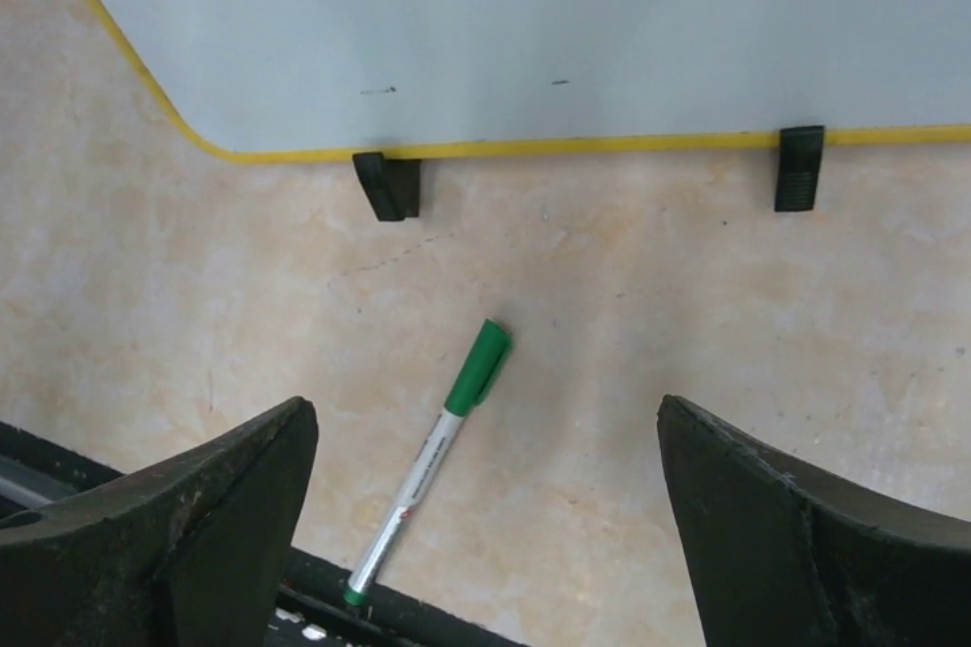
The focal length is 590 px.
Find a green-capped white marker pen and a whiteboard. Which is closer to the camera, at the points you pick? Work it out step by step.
Green-capped white marker pen: at (488, 353), depth ≈ 24.2 cm
Whiteboard: at (286, 74), depth ≈ 21.6 cm
Compare the depths: 21.6 < 24.2
Closer to the camera: whiteboard
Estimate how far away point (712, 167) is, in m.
0.226
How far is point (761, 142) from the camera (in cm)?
19.4
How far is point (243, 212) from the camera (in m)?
0.297
